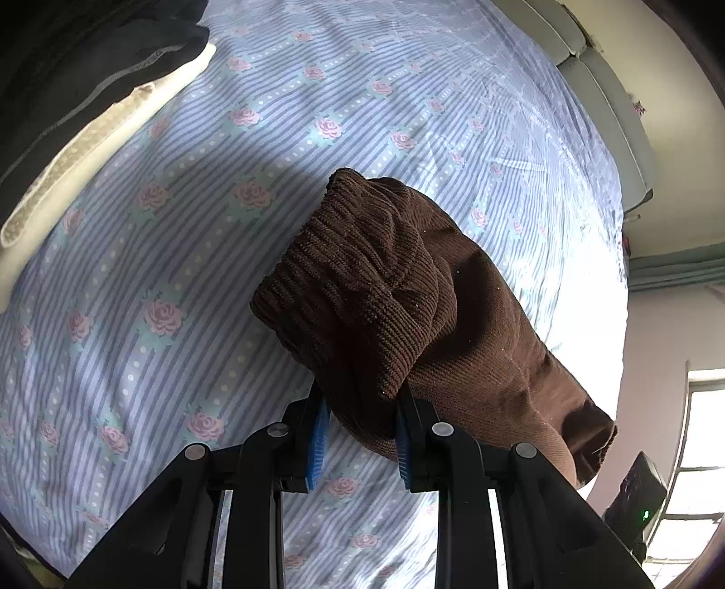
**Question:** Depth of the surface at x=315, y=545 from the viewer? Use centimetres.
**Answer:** The depth of the surface at x=315, y=545 is 15.3 cm.

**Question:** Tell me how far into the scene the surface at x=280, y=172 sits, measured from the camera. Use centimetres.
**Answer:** The distance from the camera to the surface at x=280, y=172 is 16.4 cm.

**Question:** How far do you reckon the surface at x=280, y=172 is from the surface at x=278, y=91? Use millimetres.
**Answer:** distance from the surface at x=280, y=172 to the surface at x=278, y=91 is roughly 83 mm

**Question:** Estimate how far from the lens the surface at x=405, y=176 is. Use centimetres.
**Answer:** From where the picture was taken, the surface at x=405, y=176 is about 21.0 cm away.

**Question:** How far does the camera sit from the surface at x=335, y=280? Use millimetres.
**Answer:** From the viewpoint of this photo, the surface at x=335, y=280 is 104 mm away.

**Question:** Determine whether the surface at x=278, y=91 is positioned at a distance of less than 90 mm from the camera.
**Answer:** no

